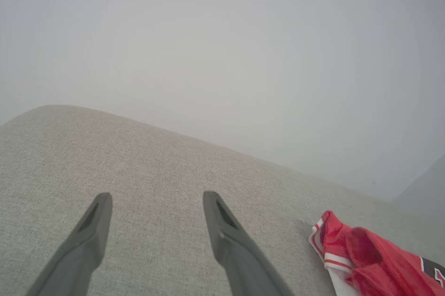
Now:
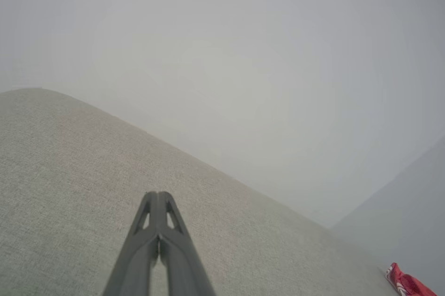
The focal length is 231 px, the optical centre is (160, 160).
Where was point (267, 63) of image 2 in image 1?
[294, 23]
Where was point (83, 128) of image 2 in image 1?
[97, 142]
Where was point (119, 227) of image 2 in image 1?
[148, 257]
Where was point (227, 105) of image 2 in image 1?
[253, 80]
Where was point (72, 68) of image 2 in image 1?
[81, 76]
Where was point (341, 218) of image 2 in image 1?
[406, 184]
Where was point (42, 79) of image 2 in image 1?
[54, 93]
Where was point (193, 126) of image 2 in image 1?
[218, 111]
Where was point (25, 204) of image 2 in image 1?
[42, 248]
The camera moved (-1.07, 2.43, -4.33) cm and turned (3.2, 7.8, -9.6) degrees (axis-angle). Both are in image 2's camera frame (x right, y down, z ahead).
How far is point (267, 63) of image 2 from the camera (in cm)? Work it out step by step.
In image 1: (294, 23)
Lens distortion: too large to triangulate
Estimated depth: about 54.9 cm
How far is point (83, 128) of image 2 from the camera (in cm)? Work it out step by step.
In image 1: (97, 142)
Lens distortion: small
Without the rotation = (97, 142) rotated by (-3.2, -7.8, 9.6) degrees = (65, 141)
Disparity in x = 65 - 83 = -18 px
Pixels from centre = 65 - 160 = -95 px
Depth = (focal length * move right - pixels from centre * move ahead) / disparity = (231 * (-1.07) - (-95) * (-4.33)) / (-18) = (-247.17 - 411.35) / (-18) = -658.52 / (-18) = 36.6 cm
